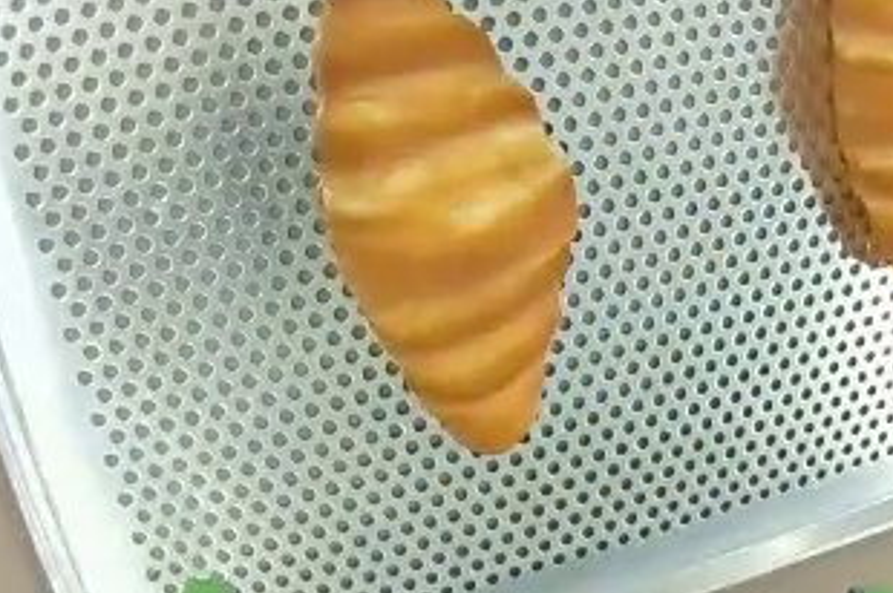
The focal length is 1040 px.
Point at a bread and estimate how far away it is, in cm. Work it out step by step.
Position in the image: (442, 171)
Opposite edges: (335, 255), (552, 141)
Apparent size = √((552 - 335)² + (255 - 141)²) = 245 px
True size ≈ 6.6 cm
Depth = focal length × true size / apparent size = 1040 × 6.6 / 245 = 28.0 cm
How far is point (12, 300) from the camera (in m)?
0.283
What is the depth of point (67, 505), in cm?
30.3
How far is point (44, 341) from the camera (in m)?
0.289
